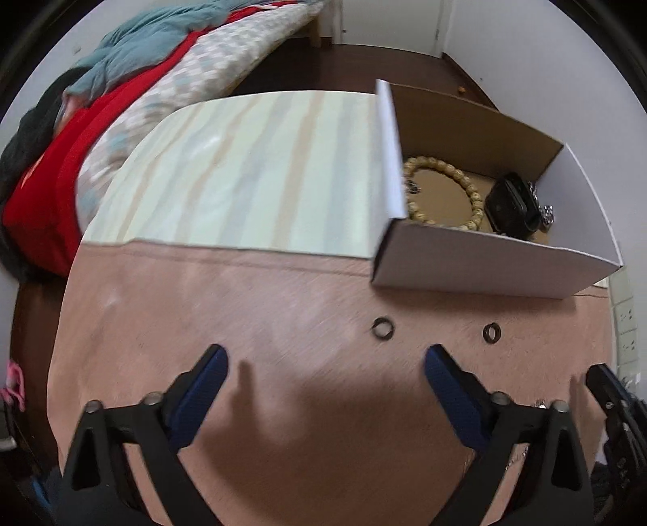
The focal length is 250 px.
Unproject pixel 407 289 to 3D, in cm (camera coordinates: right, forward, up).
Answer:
(5.0, 14.4, -0.9)

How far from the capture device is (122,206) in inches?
7.09

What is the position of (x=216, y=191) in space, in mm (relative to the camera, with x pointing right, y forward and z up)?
(-87, 177, 66)

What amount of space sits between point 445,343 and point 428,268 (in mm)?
52

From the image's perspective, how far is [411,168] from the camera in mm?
172

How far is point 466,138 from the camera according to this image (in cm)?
15.1

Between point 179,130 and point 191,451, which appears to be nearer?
point 191,451

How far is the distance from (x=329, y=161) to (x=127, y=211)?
0.647ft

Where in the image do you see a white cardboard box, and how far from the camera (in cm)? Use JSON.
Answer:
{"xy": [464, 267], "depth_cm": 10.7}

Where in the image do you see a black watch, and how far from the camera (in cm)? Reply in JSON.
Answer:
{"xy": [512, 206], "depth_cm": 13.5}

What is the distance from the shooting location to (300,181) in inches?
7.02

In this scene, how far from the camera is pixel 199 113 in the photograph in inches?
9.19

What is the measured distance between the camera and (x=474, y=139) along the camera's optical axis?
0.149 meters

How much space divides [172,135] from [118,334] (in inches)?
8.95

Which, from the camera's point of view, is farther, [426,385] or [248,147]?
[248,147]

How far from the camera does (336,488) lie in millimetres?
101

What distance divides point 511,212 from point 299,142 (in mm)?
182

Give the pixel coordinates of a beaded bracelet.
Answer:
(444, 170)

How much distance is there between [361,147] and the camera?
0.631ft

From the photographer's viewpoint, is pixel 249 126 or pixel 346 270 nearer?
pixel 346 270
